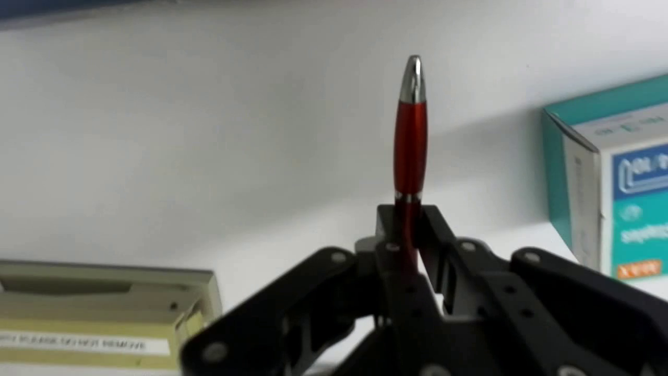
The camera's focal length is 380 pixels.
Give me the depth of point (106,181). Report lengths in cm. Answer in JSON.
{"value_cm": 23.7}
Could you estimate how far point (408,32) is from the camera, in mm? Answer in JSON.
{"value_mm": 181}
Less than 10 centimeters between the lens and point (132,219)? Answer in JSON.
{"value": false}
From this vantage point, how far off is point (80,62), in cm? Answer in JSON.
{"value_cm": 20.2}
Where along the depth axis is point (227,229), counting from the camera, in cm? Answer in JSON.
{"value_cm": 24.7}
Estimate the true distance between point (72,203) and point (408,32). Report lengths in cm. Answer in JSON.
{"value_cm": 23.0}
